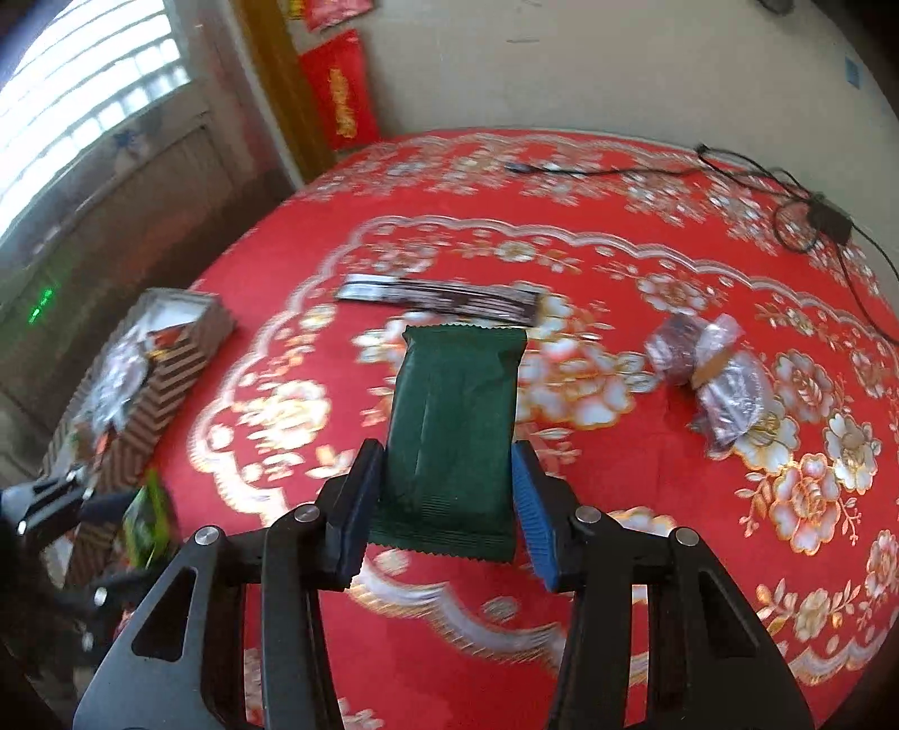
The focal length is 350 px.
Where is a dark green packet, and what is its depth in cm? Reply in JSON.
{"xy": [452, 433], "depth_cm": 12.0}
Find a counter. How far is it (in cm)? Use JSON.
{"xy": [646, 505], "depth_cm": 12.6}
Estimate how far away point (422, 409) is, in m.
0.125
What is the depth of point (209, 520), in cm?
16.0
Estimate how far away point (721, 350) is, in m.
0.120
